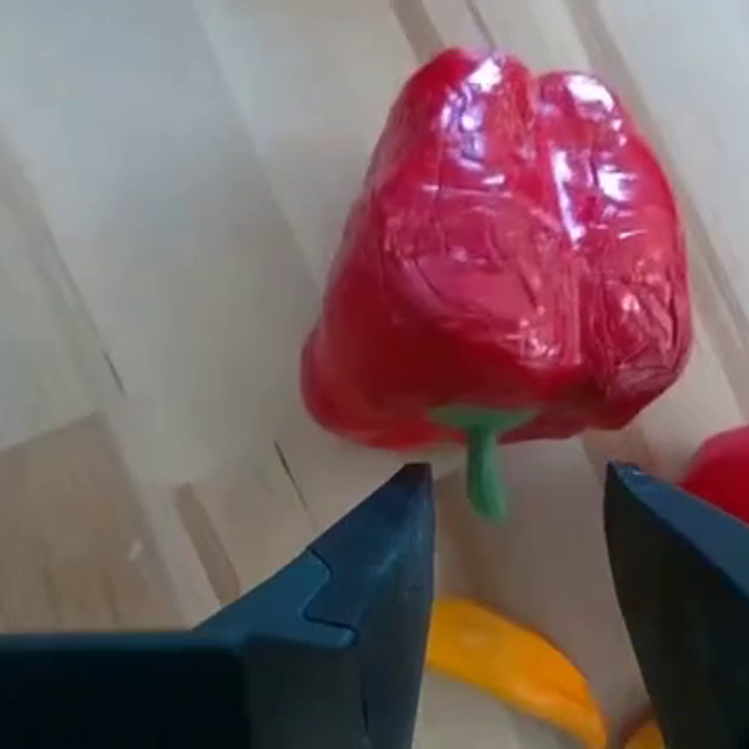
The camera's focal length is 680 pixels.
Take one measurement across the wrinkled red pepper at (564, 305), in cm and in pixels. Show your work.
True size ≈ 5.8 cm
Opposite edges: (348, 221), (687, 354)
Apparent size = sqrt((687 - 348)^2 + (354 - 221)^2) = 364 px
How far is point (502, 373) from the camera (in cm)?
9.7
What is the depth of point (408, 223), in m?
0.097
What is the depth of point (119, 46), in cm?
14.8
